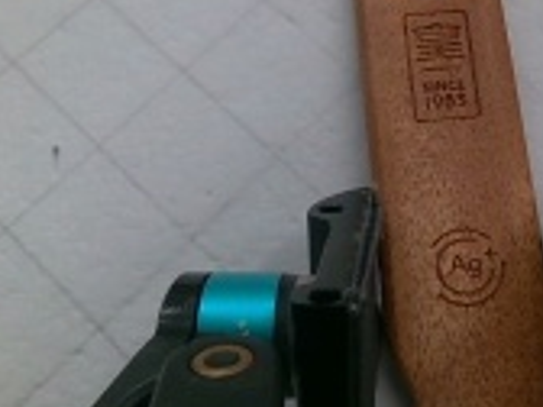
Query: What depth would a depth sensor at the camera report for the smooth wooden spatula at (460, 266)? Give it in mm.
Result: 87 millimeters.
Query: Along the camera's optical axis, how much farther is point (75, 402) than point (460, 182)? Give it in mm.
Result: 23 millimeters.
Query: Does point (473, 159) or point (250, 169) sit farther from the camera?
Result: Point (250, 169).
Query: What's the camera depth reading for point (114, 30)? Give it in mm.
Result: 134 millimeters.
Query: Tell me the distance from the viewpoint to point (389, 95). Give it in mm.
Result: 97 millimeters.
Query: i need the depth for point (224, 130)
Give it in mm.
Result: 124 millimeters.
